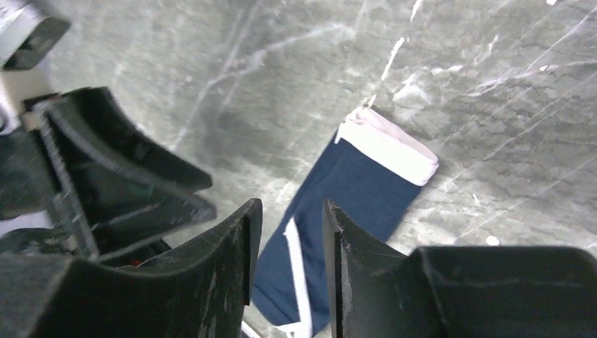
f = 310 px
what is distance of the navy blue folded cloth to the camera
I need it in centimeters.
21.5

